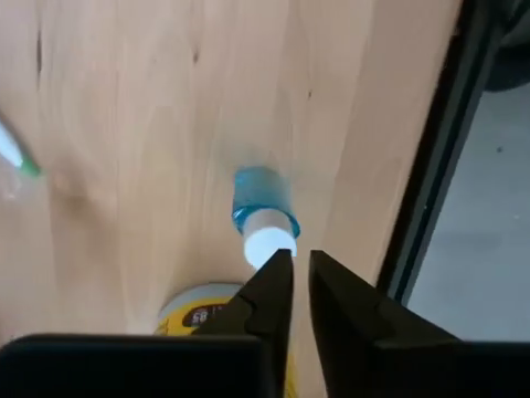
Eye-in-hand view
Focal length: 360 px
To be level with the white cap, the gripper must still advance 4.0 cm.
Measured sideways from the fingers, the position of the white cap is 0.9 cm to the left.
